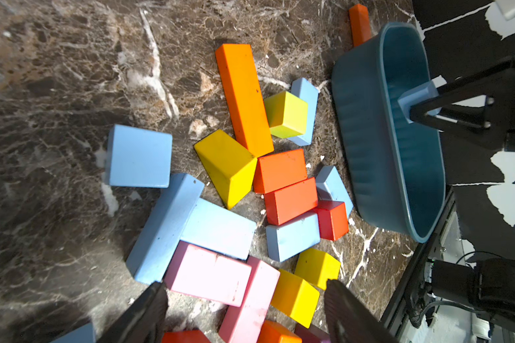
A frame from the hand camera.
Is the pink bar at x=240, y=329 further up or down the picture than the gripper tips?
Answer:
The pink bar at x=240, y=329 is further down in the picture.
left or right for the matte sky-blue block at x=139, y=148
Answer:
My answer: left.
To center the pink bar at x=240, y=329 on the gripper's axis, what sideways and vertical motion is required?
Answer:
To line the gripper up with the pink bar at x=240, y=329 in its own frame, it should move 1 mm to the left and 91 mm down.
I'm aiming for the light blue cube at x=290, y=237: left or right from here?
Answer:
That's right.
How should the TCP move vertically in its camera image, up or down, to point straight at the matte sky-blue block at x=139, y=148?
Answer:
Camera frame says up.
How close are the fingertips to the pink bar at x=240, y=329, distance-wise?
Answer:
Distance is 97 mm.
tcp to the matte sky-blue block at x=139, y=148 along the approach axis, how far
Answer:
Roughly 47 mm ahead of the tips.
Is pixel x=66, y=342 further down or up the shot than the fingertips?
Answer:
Pixel x=66, y=342 is further down in the shot.
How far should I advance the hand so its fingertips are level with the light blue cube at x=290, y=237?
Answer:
91 mm or so.
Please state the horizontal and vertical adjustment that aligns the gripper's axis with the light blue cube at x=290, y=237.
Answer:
The gripper should go 45 mm to the right and 60 mm down.
